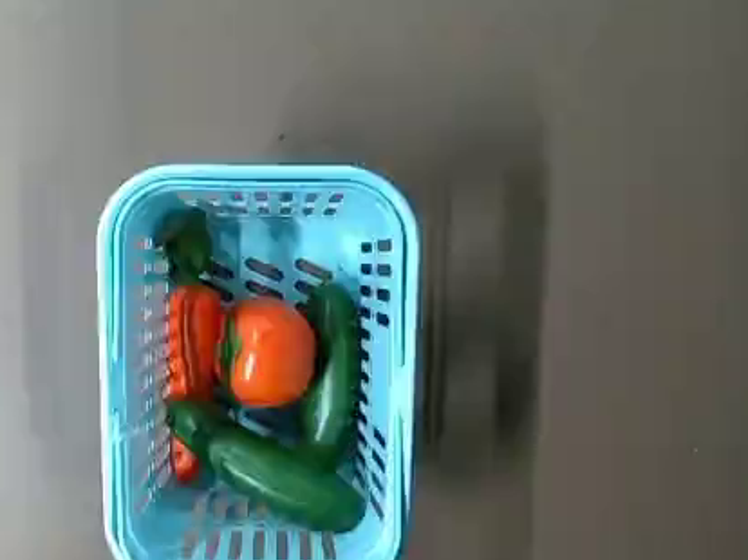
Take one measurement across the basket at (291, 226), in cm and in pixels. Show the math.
True span ≈ 19.6 cm
Opposite edges: (102, 379), (414, 379)
Span in the image = 414 - 102 = 312 px
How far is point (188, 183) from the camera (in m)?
0.426
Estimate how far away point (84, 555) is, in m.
0.618
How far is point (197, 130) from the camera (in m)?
0.564
